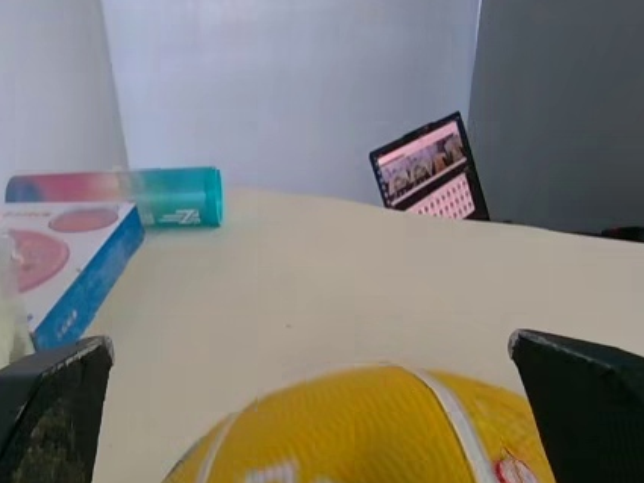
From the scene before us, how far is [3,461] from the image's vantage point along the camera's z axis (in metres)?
0.058

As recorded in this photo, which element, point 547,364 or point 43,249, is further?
point 43,249

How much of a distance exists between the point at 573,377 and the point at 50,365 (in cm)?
7.3

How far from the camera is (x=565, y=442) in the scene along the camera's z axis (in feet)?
0.300

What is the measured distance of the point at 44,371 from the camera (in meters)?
0.070

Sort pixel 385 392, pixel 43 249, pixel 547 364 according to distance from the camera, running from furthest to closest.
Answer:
pixel 43 249 > pixel 385 392 > pixel 547 364

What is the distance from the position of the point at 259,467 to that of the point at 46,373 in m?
0.071

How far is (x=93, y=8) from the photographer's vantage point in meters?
0.859

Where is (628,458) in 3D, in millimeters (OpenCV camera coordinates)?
(38, 27, 76)

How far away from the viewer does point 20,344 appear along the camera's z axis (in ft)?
1.029

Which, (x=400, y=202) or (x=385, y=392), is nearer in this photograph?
(x=385, y=392)

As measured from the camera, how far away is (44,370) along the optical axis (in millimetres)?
71

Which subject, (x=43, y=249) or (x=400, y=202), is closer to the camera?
(x=43, y=249)

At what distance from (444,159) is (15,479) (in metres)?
1.113

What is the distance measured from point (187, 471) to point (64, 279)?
0.312 metres

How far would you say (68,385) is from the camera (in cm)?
7.6

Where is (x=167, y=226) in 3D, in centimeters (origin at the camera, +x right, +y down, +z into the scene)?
(-15.7, -1.6, 59.7)

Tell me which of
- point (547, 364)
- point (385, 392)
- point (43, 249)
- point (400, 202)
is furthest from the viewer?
point (400, 202)

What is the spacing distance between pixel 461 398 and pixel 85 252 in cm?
37.5

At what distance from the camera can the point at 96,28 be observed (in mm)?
866

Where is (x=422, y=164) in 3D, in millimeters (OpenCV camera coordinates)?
(170, -132, 1066)

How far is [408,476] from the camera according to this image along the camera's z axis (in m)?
0.119
